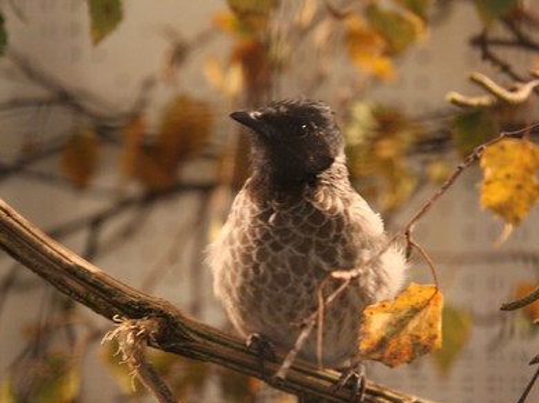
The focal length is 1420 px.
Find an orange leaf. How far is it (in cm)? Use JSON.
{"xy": [402, 326], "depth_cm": 53.7}
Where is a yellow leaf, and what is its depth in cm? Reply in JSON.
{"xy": [512, 178], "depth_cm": 60.2}
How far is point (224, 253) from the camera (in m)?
0.739
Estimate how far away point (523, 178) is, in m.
0.603
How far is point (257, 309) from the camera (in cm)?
73.8
